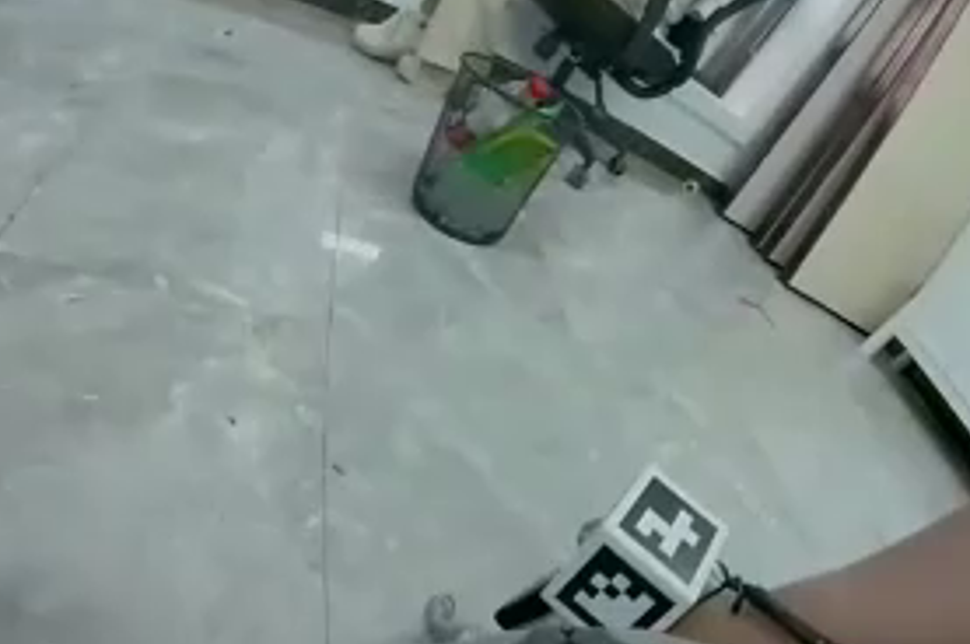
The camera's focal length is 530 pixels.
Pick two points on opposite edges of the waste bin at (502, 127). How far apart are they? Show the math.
Real size ≈ 19.7 cm
Edge pixels: (436, 129), (541, 177)
Apparent size = √((541 - 436)² + (177 - 129)²) = 115 px
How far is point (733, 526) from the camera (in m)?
0.80
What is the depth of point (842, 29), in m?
1.90
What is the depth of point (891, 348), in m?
2.27
